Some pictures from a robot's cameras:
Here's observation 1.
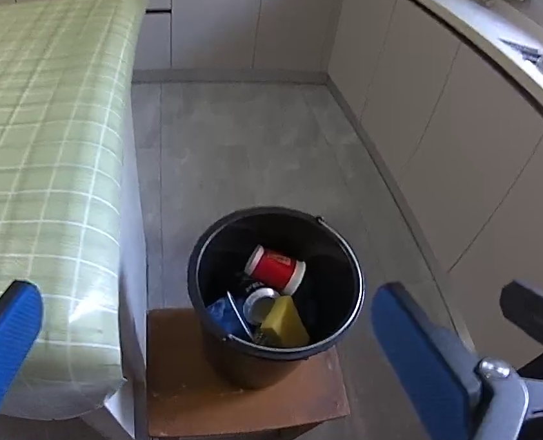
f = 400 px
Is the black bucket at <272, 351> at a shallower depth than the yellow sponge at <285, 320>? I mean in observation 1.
yes

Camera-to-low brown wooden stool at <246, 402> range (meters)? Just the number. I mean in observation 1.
0.626

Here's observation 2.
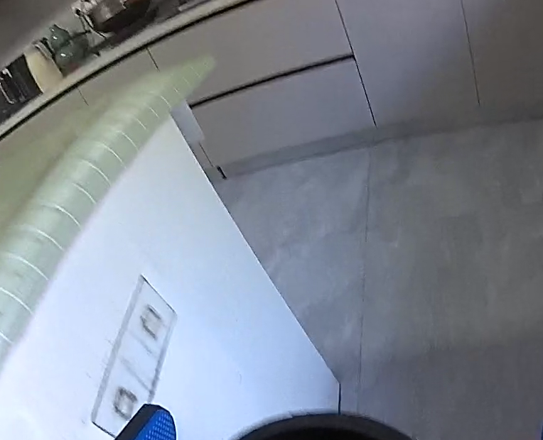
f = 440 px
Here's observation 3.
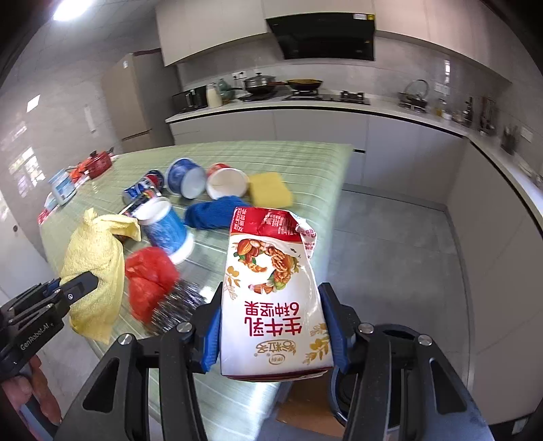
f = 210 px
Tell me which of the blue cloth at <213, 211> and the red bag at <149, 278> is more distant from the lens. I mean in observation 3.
blue cloth

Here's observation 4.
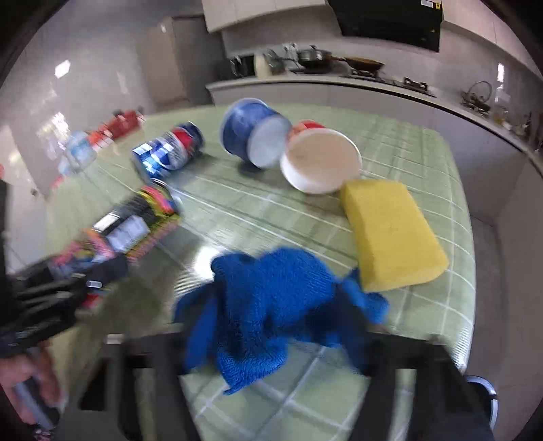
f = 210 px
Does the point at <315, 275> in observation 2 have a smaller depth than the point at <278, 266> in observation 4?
no

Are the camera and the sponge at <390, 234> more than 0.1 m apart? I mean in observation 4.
yes

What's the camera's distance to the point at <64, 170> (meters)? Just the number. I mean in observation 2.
0.422

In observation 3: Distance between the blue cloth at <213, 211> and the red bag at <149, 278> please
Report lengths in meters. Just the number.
0.140

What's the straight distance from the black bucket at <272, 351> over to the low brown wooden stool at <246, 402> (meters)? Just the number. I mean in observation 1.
0.248

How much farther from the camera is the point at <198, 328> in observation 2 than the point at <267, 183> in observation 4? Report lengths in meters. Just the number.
0.353

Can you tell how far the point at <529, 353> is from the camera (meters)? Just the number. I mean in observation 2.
0.872

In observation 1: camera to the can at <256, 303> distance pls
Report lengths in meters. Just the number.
0.576

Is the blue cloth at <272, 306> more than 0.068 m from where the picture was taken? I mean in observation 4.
yes

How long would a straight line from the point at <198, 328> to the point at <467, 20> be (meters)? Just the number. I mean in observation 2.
1.389

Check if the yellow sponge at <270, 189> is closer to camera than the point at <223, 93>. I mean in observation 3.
yes

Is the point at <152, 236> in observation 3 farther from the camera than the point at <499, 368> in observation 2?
no

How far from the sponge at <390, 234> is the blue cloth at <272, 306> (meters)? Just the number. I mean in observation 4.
0.094

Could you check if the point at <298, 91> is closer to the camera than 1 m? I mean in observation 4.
no

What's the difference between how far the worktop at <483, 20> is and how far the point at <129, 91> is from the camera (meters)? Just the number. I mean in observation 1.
0.611

